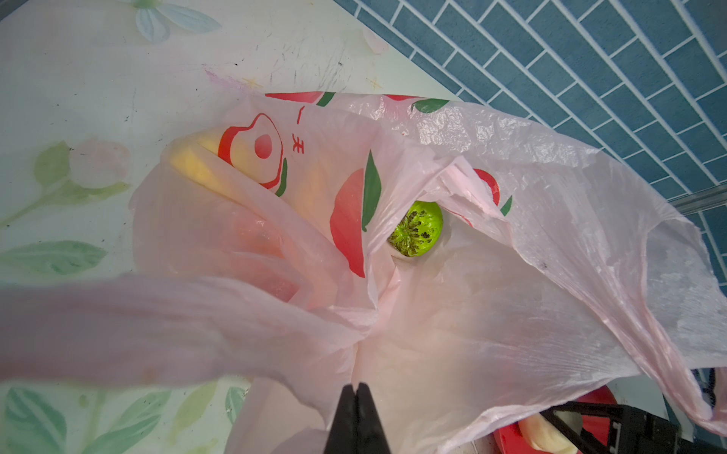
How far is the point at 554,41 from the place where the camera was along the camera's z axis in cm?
44.0

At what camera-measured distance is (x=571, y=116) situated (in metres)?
0.539

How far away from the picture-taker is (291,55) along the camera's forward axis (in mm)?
354

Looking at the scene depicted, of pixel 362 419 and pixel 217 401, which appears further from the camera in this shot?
pixel 217 401

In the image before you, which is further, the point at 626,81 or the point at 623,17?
the point at 626,81

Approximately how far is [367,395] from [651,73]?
720mm

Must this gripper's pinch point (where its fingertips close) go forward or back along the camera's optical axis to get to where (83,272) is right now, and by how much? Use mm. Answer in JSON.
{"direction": "forward", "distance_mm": 100}

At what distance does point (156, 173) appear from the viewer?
0.228 metres

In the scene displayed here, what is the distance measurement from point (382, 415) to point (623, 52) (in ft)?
2.164

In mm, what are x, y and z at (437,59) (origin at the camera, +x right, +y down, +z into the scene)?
(164, -346, 499)

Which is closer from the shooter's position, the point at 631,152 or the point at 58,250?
the point at 58,250

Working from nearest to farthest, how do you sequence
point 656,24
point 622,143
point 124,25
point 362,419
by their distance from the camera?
point 362,419 < point 124,25 < point 656,24 < point 622,143

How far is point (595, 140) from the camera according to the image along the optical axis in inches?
22.60

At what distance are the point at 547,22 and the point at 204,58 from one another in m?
0.528

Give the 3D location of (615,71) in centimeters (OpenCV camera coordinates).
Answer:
(47.2, -29.8, 46.0)

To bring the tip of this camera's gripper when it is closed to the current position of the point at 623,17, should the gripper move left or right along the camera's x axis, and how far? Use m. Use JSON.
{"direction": "right", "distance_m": 0.420}

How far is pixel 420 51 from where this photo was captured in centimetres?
49.4

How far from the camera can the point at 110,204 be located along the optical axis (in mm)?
214

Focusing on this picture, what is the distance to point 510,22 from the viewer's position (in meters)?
0.431

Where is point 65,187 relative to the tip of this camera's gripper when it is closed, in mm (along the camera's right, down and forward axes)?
(-231, -97, 110)

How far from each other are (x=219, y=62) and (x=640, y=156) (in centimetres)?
86.8

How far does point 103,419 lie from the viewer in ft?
0.579

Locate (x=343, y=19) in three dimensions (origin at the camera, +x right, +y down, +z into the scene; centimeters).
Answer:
(-1.7, -36.1, 43.0)

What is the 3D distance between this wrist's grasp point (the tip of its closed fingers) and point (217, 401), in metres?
0.170

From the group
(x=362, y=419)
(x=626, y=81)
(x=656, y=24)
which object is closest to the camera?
(x=362, y=419)

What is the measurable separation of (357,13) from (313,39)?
0.453 feet

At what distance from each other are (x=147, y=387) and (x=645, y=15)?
0.768 meters
